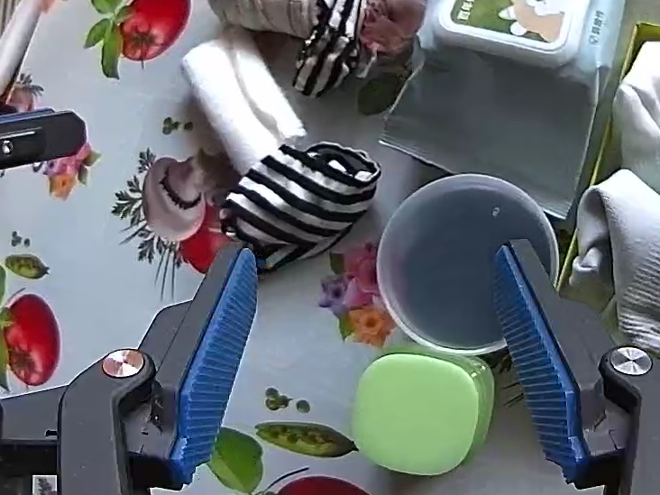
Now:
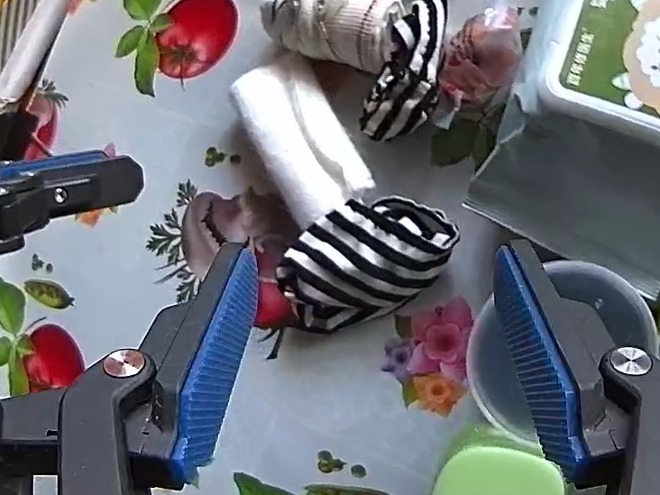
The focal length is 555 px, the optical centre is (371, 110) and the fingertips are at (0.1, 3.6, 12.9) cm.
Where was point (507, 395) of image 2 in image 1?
[424, 312]
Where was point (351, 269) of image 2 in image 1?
[283, 205]
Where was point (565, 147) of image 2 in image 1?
[463, 78]
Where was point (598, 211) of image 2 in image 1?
[499, 136]
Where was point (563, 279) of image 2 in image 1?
[464, 194]
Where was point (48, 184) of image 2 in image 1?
out of view
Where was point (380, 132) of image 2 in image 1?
[309, 86]
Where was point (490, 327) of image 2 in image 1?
[399, 244]
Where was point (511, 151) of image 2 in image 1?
[416, 86]
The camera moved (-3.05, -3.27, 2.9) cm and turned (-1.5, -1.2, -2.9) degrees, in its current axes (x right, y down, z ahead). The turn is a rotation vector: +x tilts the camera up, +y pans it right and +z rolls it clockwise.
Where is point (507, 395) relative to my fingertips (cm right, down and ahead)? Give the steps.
In image 1: (424, 312)
Lens distortion: too large to triangulate
Depth by eye ≈ 17.7 cm
Right of the camera ≈ 4.9 cm
Down from the camera ≈ 10.3 cm
Offset = (right, down, depth) - fingertips = (4.9, 10.3, 17.7) - (0.1, 3.6, 12.9) = (4.8, 6.7, 4.8) cm
Is that point where the fingertips would close? no
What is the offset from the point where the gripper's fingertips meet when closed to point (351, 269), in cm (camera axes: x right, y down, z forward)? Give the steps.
In image 1: (283, 205)
Lens distortion: small
Corrected for the turn = (283, 205) rotated by (1.5, 1.2, 2.9) degrees = (291, 186)
Disparity in y = 186 - 269 = -83 px
Pixels from centre = 186 - 110 = 76 px
Depth = (focal length · move down - pixels from centre · move ahead) / disparity = (555 · (-3.27) - 76 · 2.9) / (-83) = (-1814.85 - 220.4) / (-83) = -2035.25 / (-83) = 24.5 cm
Right of the camera ≈ -0.9 cm
Down from the camera ≈ 7.2 cm
Offset = (right, down, depth) - fingertips = (-0.9, 7.2, 24.5) - (0.1, 3.6, 12.9) = (-1.0, 3.6, 11.6) cm
Is that point where the fingertips would close? no
